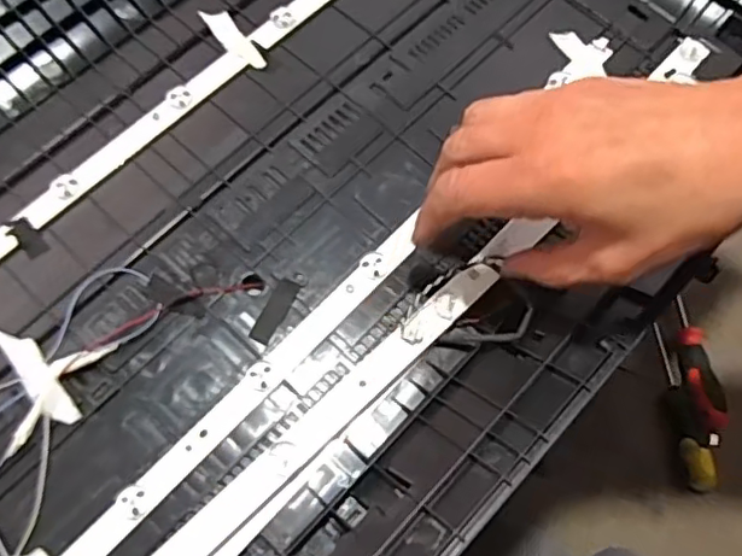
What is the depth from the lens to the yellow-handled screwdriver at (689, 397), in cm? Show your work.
Edges: (676, 327), (713, 491)
True size across the line of sight ≈ 16.1 cm
Size in pixels = √((713 - 676)² + (491 - 327)²) = 168 px
Focal length ≈ 700 px
Distance from the camera = focal length × true size / size in pixels = 700 × 16.1 / 168 = 67.1 cm
